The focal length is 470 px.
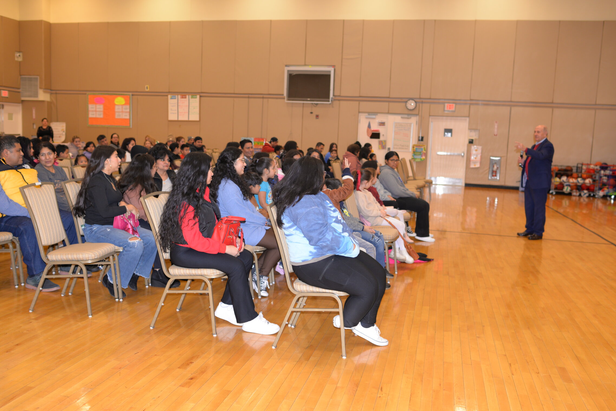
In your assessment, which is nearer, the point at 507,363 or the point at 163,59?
the point at 507,363

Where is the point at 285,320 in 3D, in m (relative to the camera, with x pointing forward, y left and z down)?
(2.91, 0.14, 0.70)

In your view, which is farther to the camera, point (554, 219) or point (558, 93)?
point (558, 93)

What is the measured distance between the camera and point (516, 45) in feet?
42.3

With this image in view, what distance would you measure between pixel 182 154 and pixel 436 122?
308 inches

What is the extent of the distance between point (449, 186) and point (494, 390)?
462 inches

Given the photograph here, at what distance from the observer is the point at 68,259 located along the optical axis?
327 cm

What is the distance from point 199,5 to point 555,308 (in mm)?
13360

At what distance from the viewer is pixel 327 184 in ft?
14.2

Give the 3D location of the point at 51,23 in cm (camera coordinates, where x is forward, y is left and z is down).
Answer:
(1488, 803, -569)

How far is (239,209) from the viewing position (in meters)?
3.69

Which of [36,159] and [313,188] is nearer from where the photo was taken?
[313,188]

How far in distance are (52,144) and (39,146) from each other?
213 millimetres

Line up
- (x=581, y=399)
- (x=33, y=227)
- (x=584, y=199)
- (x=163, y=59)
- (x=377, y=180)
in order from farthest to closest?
(x=163, y=59), (x=584, y=199), (x=377, y=180), (x=33, y=227), (x=581, y=399)

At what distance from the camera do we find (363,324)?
120 inches

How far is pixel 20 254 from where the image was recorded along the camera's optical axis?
3938 millimetres

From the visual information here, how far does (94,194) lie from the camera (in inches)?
143

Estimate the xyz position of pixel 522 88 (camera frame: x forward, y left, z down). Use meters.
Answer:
(13.08, -5.95, -3.26)

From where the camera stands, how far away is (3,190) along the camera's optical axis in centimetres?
390

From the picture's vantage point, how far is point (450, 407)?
2363 millimetres

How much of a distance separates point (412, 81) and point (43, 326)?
12.1m

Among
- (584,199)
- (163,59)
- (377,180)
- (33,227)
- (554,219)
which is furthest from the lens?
(163,59)

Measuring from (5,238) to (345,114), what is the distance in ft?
36.2
